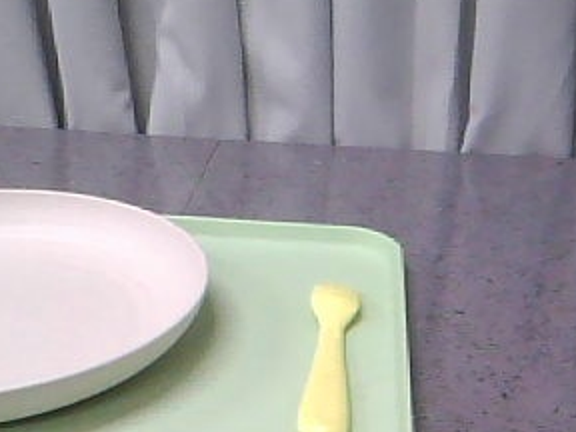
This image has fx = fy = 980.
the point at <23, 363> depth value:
45.8 centimetres
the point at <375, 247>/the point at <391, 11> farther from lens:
The point at <391, 11>
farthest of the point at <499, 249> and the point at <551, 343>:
The point at <499, 249>
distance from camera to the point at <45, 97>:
81.1 centimetres
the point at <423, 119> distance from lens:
78.8 centimetres
